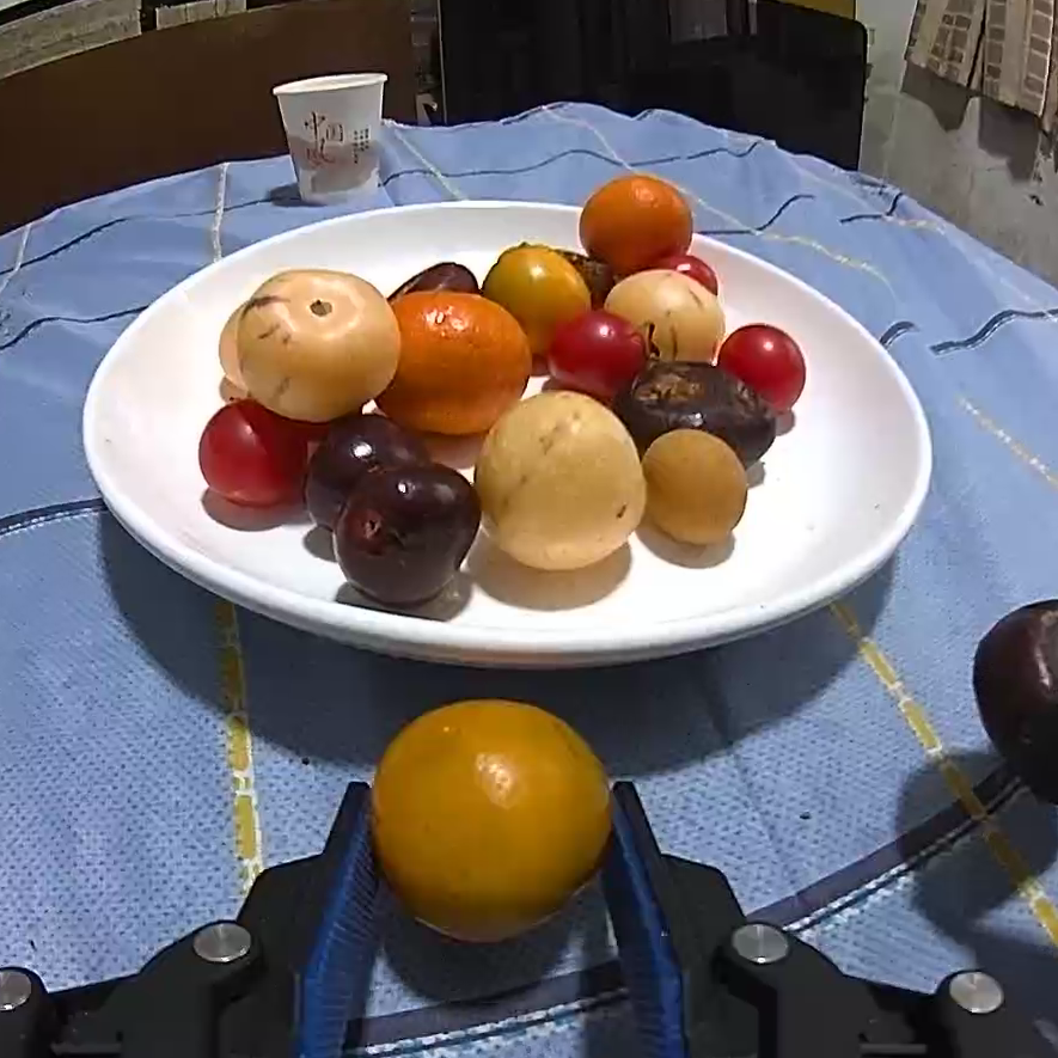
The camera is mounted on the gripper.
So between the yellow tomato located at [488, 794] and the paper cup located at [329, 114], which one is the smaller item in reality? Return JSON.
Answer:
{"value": "yellow tomato"}
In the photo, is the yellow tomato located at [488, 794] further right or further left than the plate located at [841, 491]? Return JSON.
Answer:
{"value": "left"}
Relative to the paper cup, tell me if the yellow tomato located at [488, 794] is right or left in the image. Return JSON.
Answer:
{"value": "right"}
